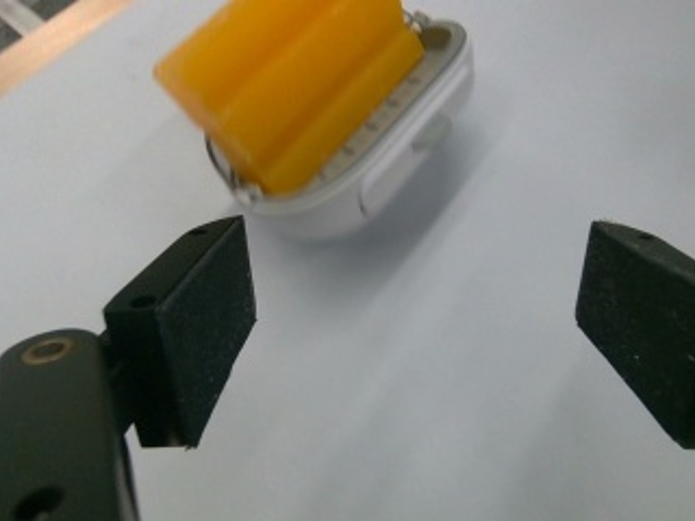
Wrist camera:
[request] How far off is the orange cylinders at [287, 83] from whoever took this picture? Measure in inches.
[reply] 7.5 in.
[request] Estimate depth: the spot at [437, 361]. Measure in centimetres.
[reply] 20.8 cm.
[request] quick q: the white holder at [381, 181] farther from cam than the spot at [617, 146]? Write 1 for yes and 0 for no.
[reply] 0
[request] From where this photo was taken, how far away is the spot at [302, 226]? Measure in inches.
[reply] 7.6 in.
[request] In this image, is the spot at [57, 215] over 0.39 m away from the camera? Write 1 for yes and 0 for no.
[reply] 0
